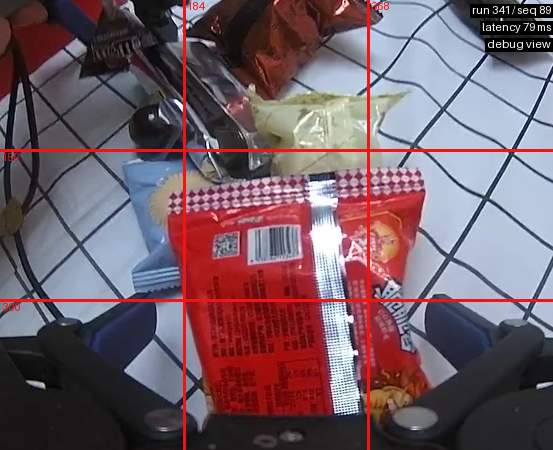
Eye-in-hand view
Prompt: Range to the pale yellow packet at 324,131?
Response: 0.16 m

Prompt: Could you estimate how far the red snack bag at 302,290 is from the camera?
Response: 0.14 m

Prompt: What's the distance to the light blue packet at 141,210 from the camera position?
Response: 0.20 m

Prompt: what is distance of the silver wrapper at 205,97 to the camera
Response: 0.20 m

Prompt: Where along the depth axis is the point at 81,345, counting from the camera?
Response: 0.08 m

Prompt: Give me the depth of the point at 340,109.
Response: 0.16 m

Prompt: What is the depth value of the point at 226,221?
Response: 0.16 m

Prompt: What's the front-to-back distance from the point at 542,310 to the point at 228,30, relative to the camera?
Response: 0.06 m

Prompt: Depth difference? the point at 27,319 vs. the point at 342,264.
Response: 0.04 m

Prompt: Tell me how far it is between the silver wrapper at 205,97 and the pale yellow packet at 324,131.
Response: 0.07 m

